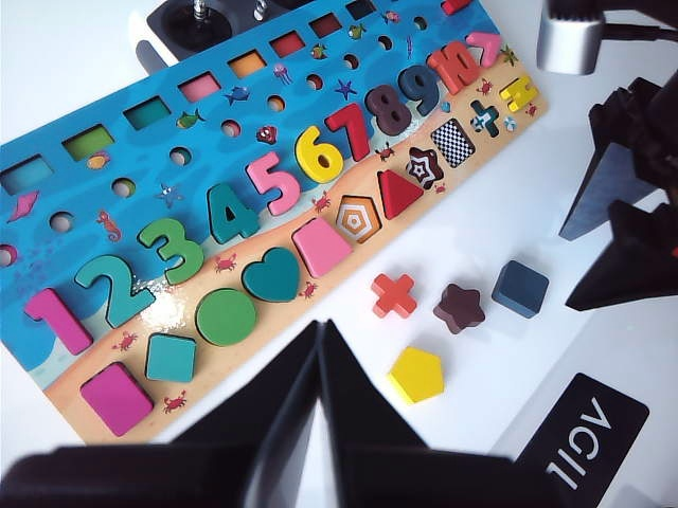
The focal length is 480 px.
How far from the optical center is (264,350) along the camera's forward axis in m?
0.297

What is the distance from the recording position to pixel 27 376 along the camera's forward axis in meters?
0.256

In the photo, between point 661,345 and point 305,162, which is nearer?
point 305,162

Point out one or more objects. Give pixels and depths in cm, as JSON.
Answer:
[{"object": "red cross", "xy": [394, 295], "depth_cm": 32.4}, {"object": "white worktop", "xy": [509, 212], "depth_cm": 38.5}, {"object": "cube", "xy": [519, 289], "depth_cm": 33.9}, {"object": "star cut-out", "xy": [424, 168], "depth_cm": 37.2}, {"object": "yellow pentagon", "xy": [415, 375], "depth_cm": 30.0}, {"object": "cross cut-out", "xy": [486, 118], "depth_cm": 40.9}]

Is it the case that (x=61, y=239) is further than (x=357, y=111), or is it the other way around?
(x=357, y=111)

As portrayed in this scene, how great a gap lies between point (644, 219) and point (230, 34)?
299 millimetres

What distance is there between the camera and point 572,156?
427 millimetres

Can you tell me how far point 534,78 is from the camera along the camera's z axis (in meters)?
0.456

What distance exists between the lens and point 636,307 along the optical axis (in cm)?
41.4

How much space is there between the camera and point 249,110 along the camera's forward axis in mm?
323

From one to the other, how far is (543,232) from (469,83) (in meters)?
0.139

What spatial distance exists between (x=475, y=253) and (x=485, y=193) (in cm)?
5.8

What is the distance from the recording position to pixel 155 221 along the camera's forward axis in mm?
284

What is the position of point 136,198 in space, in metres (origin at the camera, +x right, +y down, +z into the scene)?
(-0.125, -0.034, 0.285)

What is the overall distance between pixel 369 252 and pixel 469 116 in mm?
156

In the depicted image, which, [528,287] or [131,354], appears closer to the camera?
[131,354]

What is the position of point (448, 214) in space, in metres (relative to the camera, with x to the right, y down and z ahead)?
(0.078, -0.032, 0.372)

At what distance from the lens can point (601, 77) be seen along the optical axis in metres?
0.478
